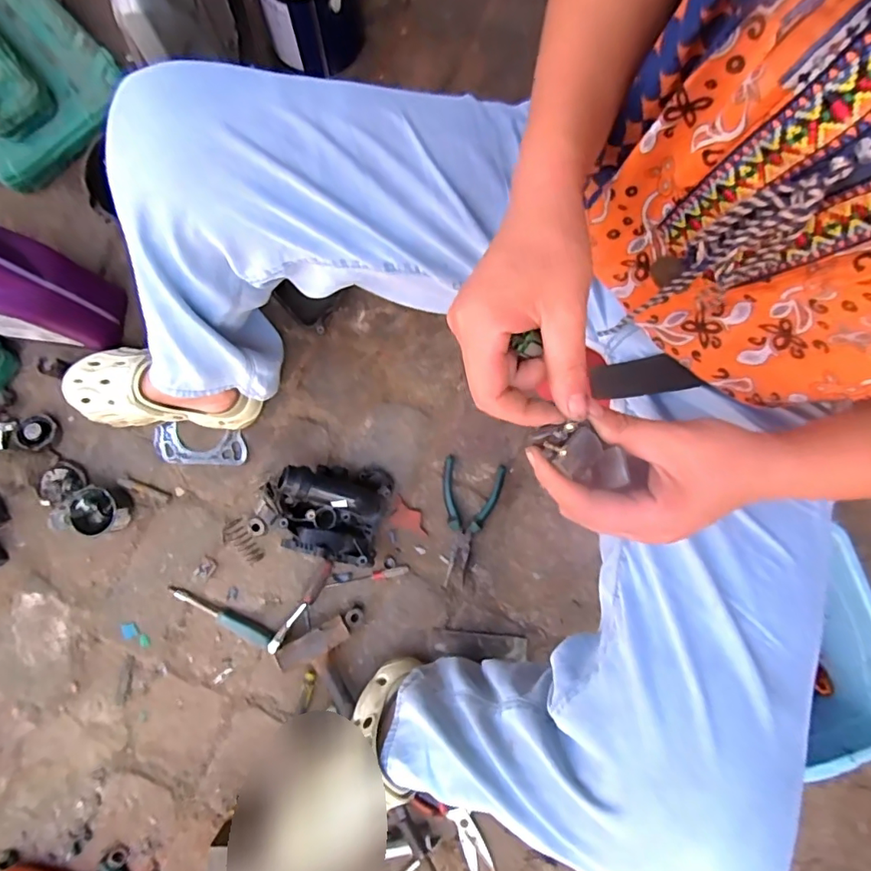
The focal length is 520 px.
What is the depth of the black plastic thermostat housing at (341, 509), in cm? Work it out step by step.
Edge pixels: (274, 489), (393, 489)
Actual span ≈ 16.4 cm
Apparent span = 393 - 274 = 119 px
Depth = focal length × actual span / apparent span = 520 × 16.4 / 119 = 71.7 cm
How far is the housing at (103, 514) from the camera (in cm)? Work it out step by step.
Edge pixels: (67, 511), (132, 511)
Actual span ≈ 9.1 cm
Apparent span = 132 - 67 = 65 px
Depth = focal length × actual span / apparent span = 520 × 9.1 / 65 = 72.8 cm
